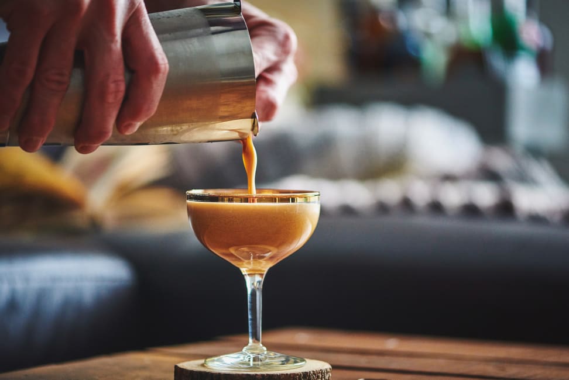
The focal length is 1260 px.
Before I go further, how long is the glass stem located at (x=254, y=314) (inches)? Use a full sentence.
Measured along its longest side, the glass stem located at (x=254, y=314) is about 2 inches.
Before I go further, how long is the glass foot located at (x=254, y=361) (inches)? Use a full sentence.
Measured along its longest side, the glass foot located at (x=254, y=361) is about 3 inches.
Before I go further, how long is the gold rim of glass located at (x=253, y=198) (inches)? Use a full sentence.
Measured along its longest side, the gold rim of glass located at (x=253, y=198) is about 4 inches.
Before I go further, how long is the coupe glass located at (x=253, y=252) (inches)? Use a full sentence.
Measured along its longest side, the coupe glass located at (x=253, y=252) is about 5 inches.
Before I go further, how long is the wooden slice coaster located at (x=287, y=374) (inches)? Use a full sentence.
Measured along its longest side, the wooden slice coaster located at (x=287, y=374) is about 4 inches.
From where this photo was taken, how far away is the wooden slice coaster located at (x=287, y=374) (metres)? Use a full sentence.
The estimated depth of the wooden slice coaster located at (x=287, y=374) from the camera is 0.82 metres.
